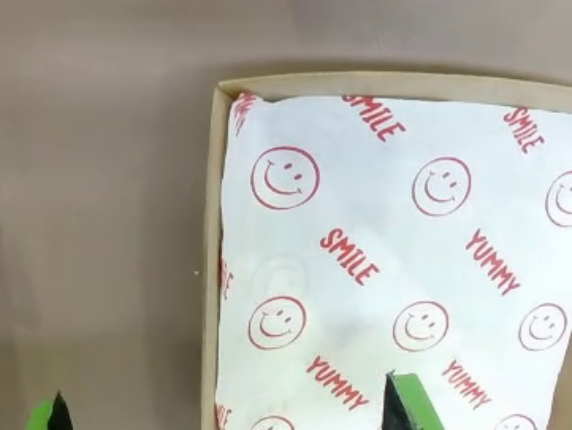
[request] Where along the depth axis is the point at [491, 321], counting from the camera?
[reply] 178 millimetres or so.
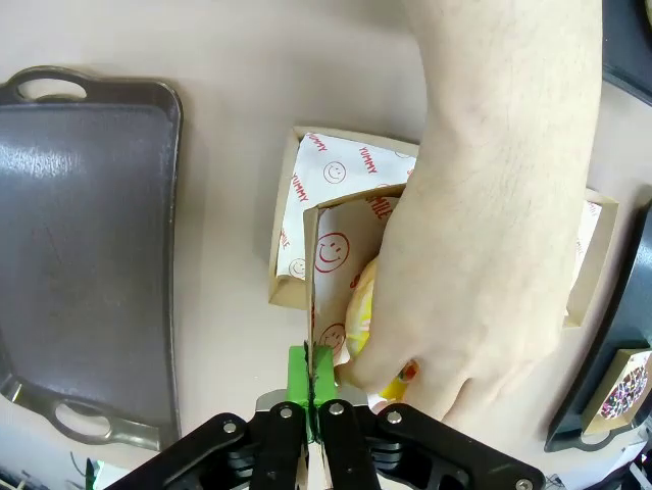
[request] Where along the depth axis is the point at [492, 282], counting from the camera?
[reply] 129 millimetres or so.
